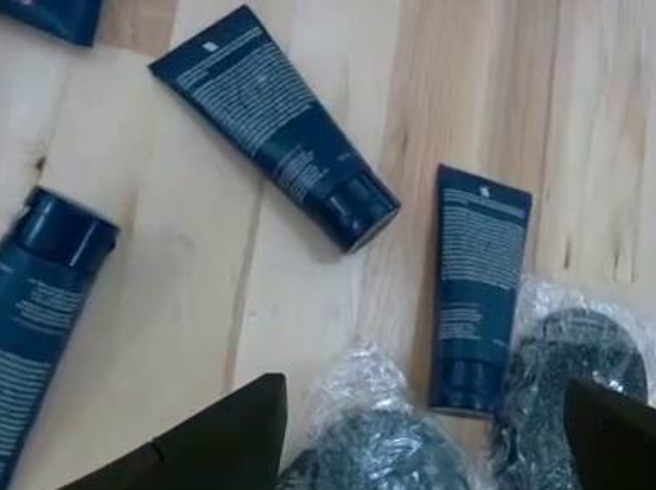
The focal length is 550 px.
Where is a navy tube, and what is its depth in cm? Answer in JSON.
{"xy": [484, 209], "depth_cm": 23.0}
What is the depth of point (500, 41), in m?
0.25
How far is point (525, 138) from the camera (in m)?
0.25
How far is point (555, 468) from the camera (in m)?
0.23
